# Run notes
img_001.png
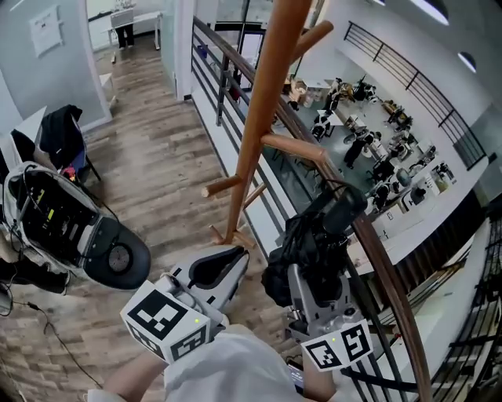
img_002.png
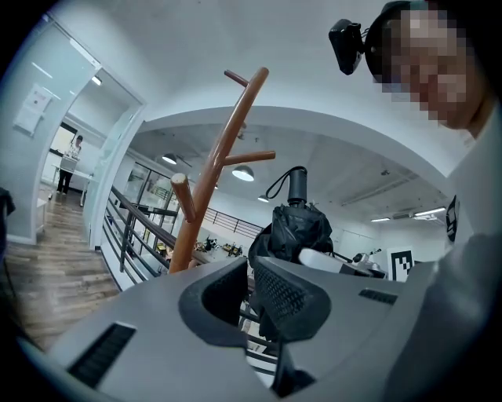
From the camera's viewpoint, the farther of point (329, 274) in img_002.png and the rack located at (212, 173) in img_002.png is the rack located at (212, 173) in img_002.png.
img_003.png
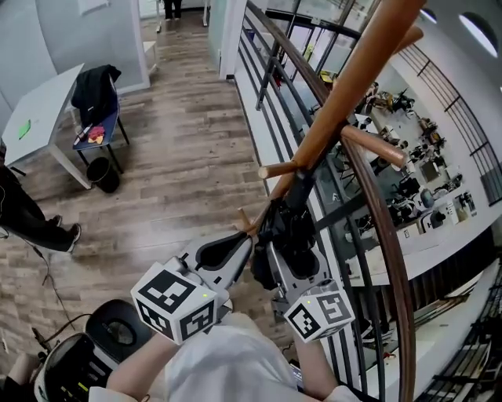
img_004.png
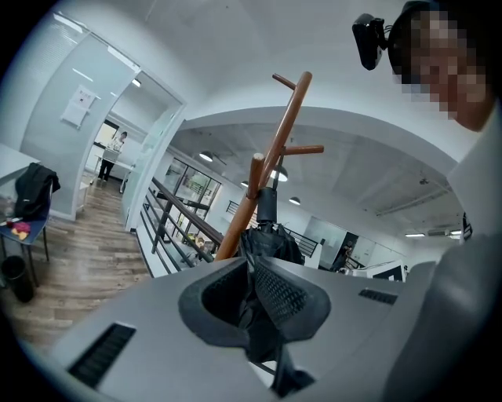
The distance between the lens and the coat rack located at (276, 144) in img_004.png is 0.23 meters.
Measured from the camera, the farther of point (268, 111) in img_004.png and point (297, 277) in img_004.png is point (268, 111) in img_004.png.
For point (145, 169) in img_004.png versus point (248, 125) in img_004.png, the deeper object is point (248, 125) in img_004.png.
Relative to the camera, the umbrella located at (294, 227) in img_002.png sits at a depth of 0.17 meters.
